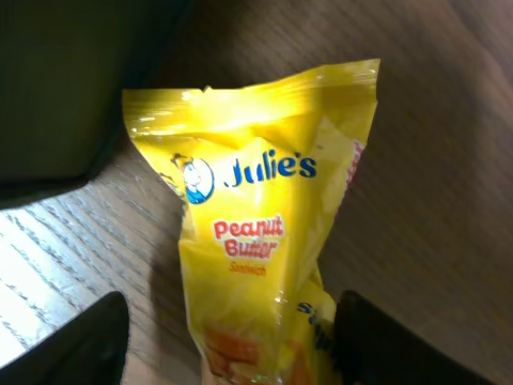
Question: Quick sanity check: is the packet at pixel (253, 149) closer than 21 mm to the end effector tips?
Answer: Nope.

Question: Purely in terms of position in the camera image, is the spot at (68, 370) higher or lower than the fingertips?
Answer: Lower.

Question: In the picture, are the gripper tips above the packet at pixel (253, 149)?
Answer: Nope.

